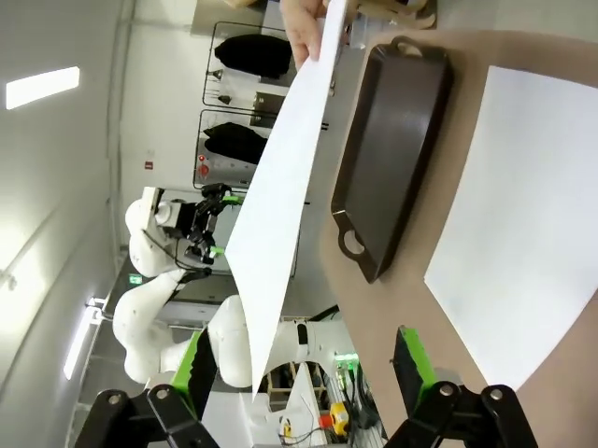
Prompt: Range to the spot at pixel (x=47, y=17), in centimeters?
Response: About 166.9 centimeters.

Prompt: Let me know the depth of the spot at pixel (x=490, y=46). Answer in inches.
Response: About 12.8 inches.

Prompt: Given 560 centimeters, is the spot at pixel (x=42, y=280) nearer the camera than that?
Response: yes

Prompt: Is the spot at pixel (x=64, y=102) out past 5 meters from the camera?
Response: no

